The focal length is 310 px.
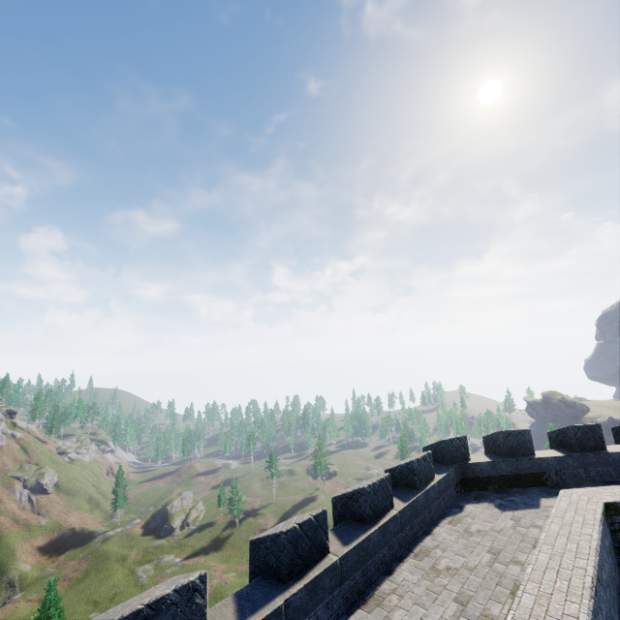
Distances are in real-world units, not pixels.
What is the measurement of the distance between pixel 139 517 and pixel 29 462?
3074 centimetres

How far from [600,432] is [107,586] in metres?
72.3

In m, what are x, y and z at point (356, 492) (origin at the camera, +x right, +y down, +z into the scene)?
(1.24, 4.91, 8.34)

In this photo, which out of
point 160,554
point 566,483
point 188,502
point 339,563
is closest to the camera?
point 339,563

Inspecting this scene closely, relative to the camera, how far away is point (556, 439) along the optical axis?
1367 centimetres

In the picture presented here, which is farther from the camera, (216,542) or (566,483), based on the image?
(216,542)

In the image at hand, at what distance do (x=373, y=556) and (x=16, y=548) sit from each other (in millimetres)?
85991

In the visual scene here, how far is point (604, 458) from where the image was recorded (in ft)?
40.7

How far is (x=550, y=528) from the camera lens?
7352 millimetres

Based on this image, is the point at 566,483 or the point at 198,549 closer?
the point at 566,483

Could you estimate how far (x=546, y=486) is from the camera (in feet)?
39.9

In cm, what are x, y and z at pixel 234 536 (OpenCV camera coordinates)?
(-1592, 4798, 6575)

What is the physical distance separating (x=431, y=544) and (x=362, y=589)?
2.82 m

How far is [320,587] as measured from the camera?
622 cm

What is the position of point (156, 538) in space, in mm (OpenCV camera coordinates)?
(-32288, 47974, 65188)

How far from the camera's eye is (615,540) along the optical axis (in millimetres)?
8281

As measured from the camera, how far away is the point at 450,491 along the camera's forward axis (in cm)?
1133

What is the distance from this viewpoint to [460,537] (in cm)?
911

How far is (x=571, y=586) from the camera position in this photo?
5.48m

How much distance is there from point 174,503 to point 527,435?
82.7 metres

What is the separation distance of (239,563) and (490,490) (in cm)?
6428

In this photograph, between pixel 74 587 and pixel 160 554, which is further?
pixel 160 554

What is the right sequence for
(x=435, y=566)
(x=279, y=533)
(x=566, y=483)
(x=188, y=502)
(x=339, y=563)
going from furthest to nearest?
(x=188, y=502) > (x=566, y=483) > (x=435, y=566) > (x=339, y=563) > (x=279, y=533)
